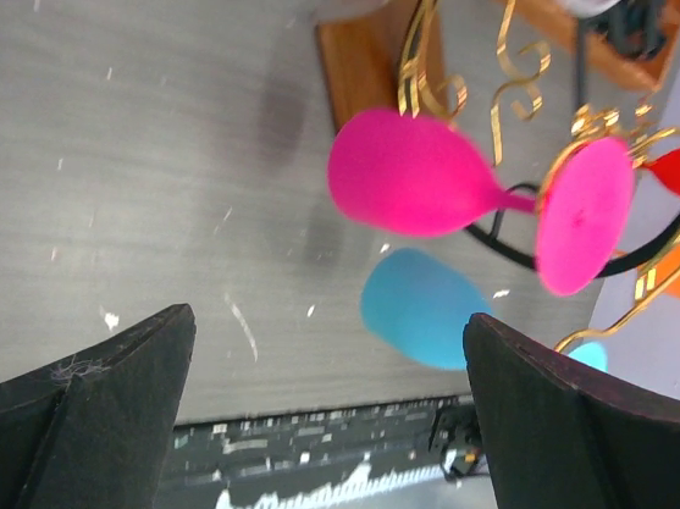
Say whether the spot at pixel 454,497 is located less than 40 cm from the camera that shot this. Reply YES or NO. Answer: NO
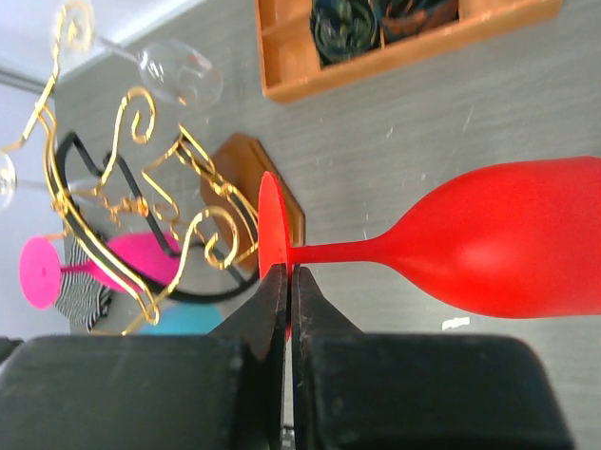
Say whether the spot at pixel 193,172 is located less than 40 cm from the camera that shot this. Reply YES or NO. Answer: NO
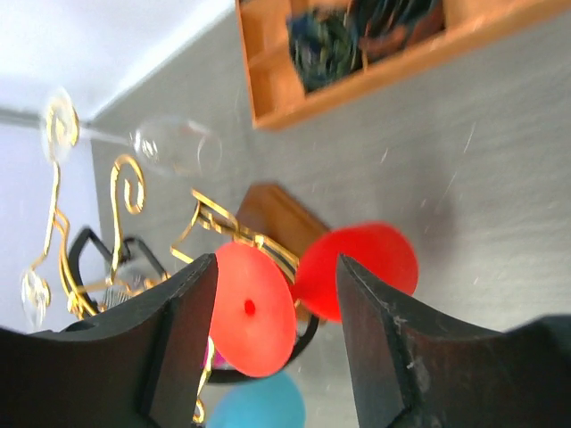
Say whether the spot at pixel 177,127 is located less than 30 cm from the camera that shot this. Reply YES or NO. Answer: NO
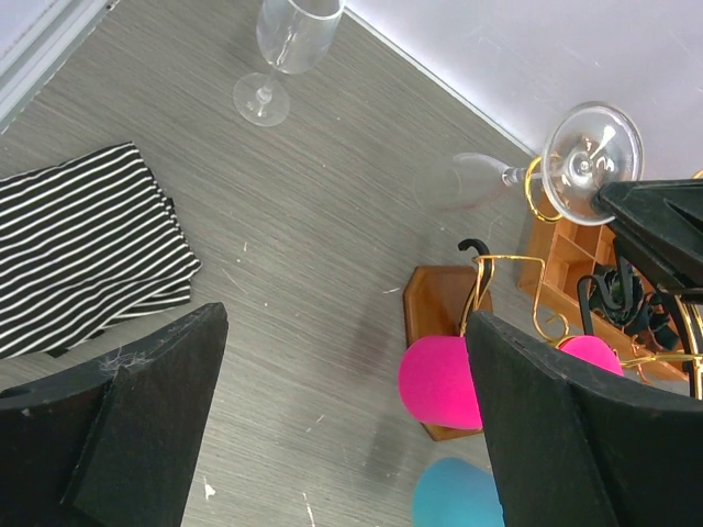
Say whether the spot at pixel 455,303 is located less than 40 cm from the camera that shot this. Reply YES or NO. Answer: NO
